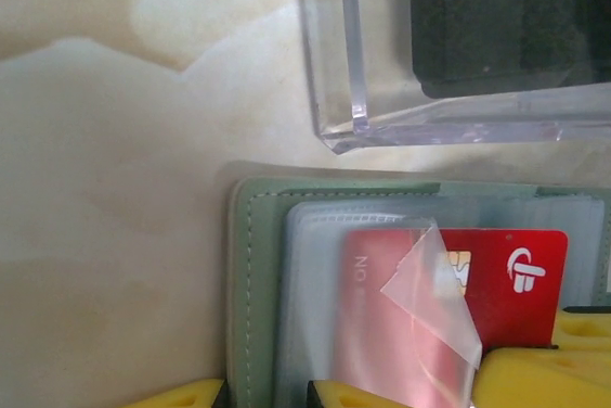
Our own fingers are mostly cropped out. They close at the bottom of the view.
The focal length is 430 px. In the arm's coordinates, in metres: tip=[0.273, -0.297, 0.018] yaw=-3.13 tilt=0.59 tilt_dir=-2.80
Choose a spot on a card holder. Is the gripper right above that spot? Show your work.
Card holder: pixel (251, 305)
Where the gripper would land: (269, 399)
Gap right in the picture ≈ -0.004 m
Gap up in the picture ≈ 0.023 m
Picture right, in the arm's axes = (cos(yaw), sin(yaw)) = (cos(-3.13), sin(-3.13)) = (-1.000, -0.012)
Picture up, in the arm's axes = (-sin(yaw), cos(yaw)) = (0.012, -1.000)
Move = gap right × picture right + gap up × picture up = -0.004 × (-1.000, -0.012) + 0.023 × (0.012, -1.000) = (0.004, -0.023) m
New position = tip + move = (0.273, -0.297) + (0.004, -0.023) = (0.277, -0.320) m
Length of the move = √(0.004² + (-0.023)²) = 0.023 m
Lined up (within 0.02 m)? 0.023 ≥ 0.02, so no
